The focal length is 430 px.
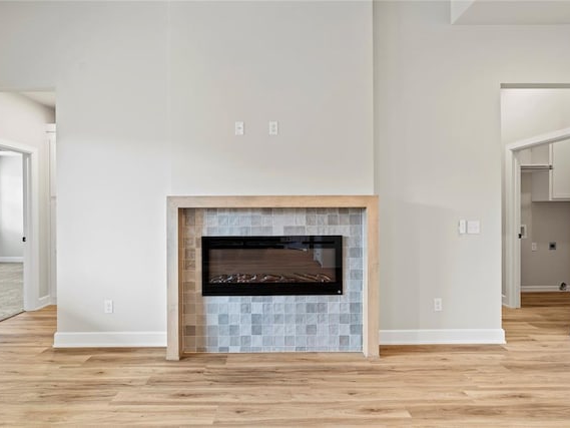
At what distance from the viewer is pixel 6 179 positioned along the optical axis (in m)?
10.3

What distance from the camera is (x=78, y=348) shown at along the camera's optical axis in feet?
11.9

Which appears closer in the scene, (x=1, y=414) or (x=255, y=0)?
(x=1, y=414)

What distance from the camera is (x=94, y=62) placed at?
3.68 meters

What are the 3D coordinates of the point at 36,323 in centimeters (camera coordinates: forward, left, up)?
(448, 265, -116)

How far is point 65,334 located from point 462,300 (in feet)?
11.5

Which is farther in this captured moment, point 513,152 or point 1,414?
point 513,152

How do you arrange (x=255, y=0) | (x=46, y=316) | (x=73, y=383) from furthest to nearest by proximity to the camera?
(x=46, y=316) > (x=255, y=0) > (x=73, y=383)

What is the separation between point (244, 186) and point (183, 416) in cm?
180

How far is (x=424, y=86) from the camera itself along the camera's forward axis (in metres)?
3.81

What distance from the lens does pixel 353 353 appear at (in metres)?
3.53

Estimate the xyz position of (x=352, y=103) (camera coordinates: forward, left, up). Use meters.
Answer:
(3.57, -0.56, 0.92)

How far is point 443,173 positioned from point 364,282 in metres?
1.22

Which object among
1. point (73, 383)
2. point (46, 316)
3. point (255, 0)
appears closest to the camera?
point (73, 383)

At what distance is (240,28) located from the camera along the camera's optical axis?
355 cm

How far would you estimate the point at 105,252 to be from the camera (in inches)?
145

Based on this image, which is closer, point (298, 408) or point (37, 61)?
point (298, 408)

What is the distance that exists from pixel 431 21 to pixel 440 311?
2.57 m

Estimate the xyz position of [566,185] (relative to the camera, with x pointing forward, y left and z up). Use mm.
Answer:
(5790, -3771, 376)

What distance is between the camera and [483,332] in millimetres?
3818

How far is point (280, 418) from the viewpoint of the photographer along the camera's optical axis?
7.95 ft

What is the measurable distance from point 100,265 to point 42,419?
4.90 feet

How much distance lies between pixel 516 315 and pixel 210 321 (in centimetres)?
345
